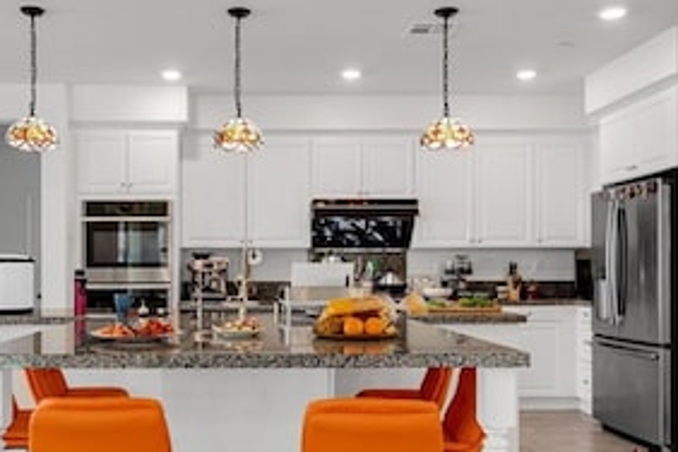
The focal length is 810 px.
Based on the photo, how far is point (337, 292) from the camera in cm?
568

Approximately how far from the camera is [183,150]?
7.25 meters

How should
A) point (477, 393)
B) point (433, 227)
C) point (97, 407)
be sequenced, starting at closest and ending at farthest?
point (97, 407) < point (477, 393) < point (433, 227)

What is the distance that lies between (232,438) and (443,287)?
15.5 feet

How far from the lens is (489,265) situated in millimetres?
7836

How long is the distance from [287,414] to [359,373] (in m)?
1.37

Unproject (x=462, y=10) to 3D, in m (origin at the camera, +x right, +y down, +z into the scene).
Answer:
(0.73, -1.30, 5.11)

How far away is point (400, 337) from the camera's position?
3180mm

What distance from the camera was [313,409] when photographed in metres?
2.29

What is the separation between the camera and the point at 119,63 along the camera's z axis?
6086 millimetres

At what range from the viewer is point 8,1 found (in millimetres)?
4593

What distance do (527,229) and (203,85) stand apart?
319cm

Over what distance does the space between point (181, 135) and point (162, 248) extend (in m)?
1.07

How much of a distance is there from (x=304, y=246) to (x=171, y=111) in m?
1.69

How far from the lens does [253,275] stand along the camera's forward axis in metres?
7.55

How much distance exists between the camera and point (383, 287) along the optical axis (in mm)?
7354

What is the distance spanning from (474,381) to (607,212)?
3717mm

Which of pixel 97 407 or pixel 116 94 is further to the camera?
pixel 116 94

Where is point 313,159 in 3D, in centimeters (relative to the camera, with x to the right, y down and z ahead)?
(-25, -59, 739)

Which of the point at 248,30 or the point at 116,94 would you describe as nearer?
the point at 248,30

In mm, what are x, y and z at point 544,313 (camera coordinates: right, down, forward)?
(1737, 766, 7148)

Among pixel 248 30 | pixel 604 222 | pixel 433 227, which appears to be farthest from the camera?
pixel 433 227

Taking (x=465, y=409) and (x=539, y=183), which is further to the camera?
(x=539, y=183)
